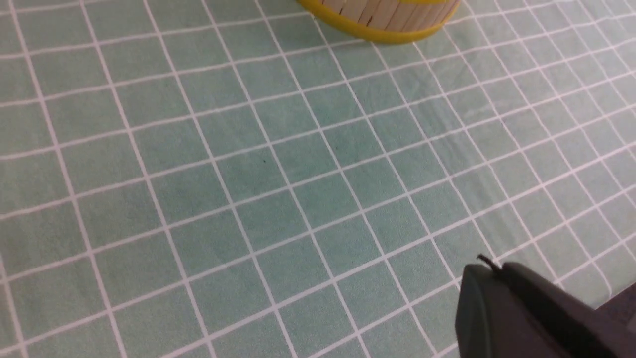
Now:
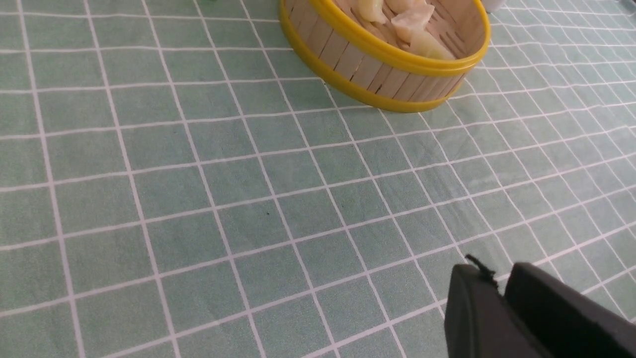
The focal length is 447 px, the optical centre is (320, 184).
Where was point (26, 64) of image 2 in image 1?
[14, 26]
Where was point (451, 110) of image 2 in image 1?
[447, 37]
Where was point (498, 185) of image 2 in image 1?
[494, 114]
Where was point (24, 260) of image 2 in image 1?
[42, 222]
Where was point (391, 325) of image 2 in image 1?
[386, 258]
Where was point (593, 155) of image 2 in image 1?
[596, 74]
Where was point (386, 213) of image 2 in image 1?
[380, 151]
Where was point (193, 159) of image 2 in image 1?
[187, 111]
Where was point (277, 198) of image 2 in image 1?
[272, 145]
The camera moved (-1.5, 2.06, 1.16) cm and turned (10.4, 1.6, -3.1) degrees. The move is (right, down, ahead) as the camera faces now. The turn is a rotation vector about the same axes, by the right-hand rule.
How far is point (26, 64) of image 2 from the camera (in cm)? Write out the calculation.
Same point in image 1: (14, 26)
Lens distortion: small
With the camera's turn undone = (14, 26) rotated by (-10.4, -1.6, 3.1) degrees = (18, 95)
Parallax in y = 95 - 64 = 31 px
Pixels from centre = 95 - 184 = -89 px
Depth = (focal length × move down - pixels from centre × move ahead) / parallax = (447 × 2.06 - (-89) × 1.16) / 31 = (920.82 - (-103.24)) / 31 = 1024.06 / 31 = 33.0 cm
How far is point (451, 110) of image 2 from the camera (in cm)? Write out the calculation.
Same point in image 1: (447, 37)
Lens distortion: small
With the camera's turn undone = (447, 37) rotated by (-10.4, -1.6, 3.1) degrees = (434, 130)
Parallax in y = 130 - 110 = 20 px
Pixels from centre = 130 - 184 = -54 px
Depth = (focal length × move down - pixels from centre × move ahead) / parallax = (447 × 2.06 - (-54) × 1.16) / 20 = (920.82 - (-62.64)) / 20 = 983.46 / 20 = 49.2 cm
